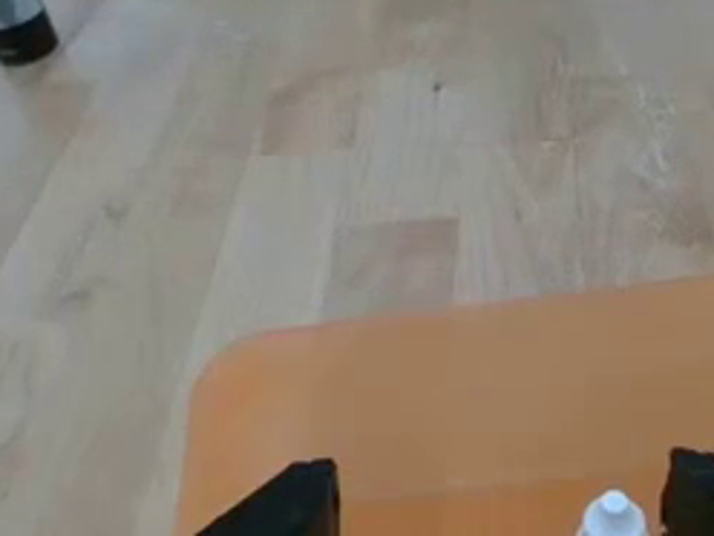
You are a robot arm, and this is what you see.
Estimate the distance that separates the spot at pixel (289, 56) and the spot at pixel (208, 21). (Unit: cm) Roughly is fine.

Roughly 7cm.

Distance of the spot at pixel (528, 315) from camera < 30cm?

yes

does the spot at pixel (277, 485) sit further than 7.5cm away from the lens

yes

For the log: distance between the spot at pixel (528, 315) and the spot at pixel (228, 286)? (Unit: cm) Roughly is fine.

Roughly 16cm in a straight line.

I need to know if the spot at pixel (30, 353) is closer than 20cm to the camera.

no

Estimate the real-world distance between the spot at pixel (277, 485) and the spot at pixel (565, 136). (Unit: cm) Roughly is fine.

About 32cm, straight-line.

